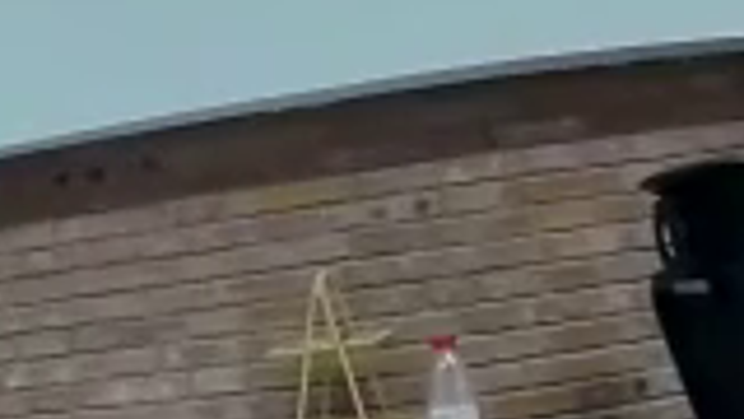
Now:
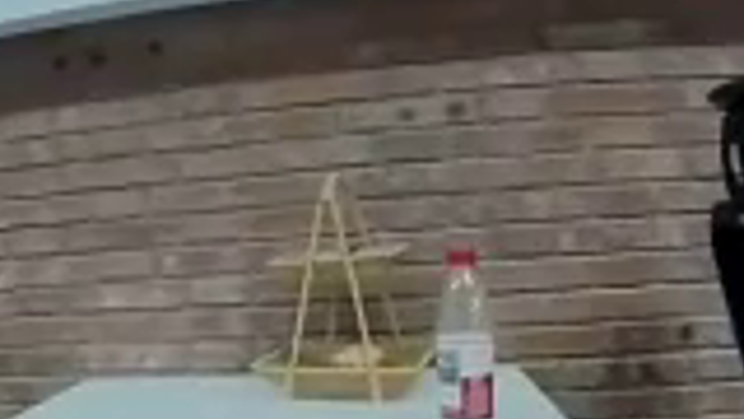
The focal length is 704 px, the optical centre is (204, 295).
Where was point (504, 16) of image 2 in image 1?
[458, 120]
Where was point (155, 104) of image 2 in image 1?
[151, 214]
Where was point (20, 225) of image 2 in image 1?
[28, 330]
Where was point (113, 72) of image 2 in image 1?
[111, 186]
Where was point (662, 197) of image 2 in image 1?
[608, 270]
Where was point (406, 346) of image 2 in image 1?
out of view
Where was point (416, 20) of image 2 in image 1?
[381, 129]
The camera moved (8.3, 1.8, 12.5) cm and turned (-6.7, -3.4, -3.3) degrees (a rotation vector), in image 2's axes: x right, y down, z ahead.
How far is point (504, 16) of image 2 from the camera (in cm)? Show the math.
Match in image 1: (458, 120)
Lens distortion: too large to triangulate
Estimated depth ~ 112.8 cm
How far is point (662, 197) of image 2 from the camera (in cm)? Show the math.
Match in image 1: (608, 270)
Lens distortion: too large to triangulate
Estimated depth ~ 108.9 cm
